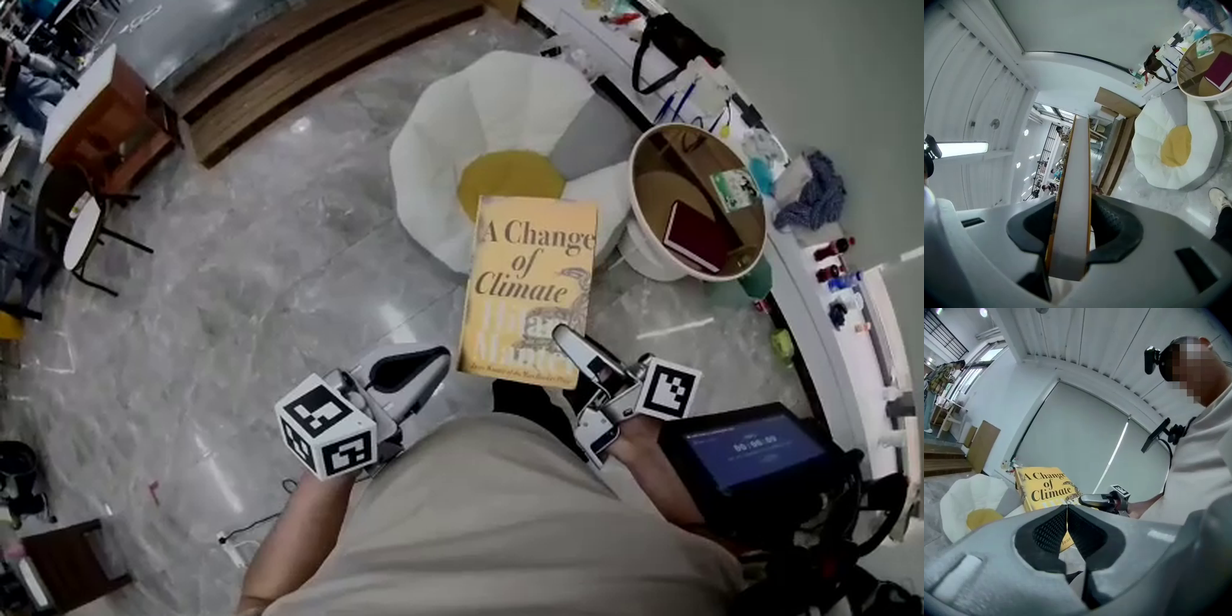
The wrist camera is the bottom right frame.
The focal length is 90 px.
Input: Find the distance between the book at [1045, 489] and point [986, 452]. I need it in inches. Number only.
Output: 81.7
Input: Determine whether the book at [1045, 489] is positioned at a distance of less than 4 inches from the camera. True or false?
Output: false
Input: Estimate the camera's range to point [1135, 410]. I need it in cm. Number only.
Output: 163.9
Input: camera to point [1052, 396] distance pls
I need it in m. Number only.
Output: 1.689
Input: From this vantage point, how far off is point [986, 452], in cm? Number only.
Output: 130.8
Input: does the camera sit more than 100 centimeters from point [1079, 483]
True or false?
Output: true
